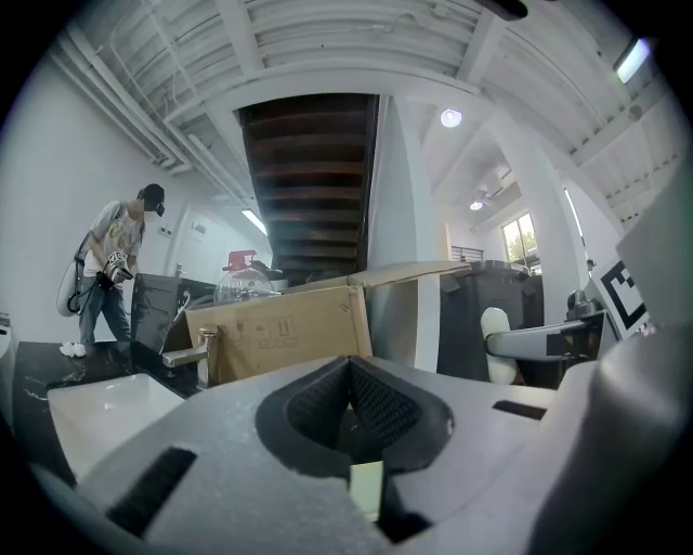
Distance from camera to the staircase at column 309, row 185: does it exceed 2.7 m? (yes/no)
no

